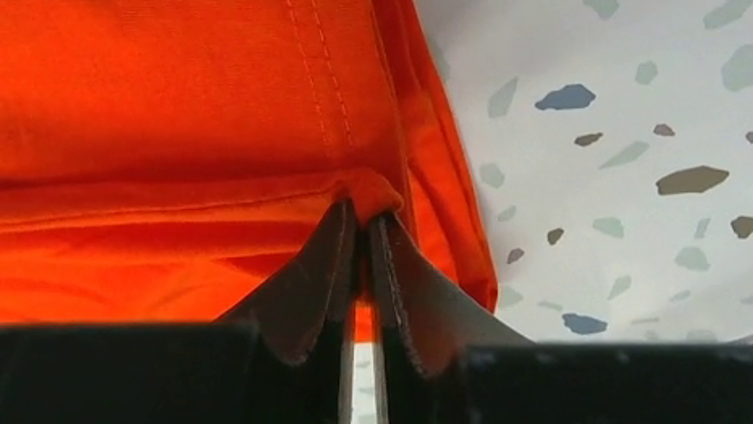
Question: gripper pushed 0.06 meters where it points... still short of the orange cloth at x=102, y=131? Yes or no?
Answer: no

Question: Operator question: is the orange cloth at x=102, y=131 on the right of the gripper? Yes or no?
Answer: no

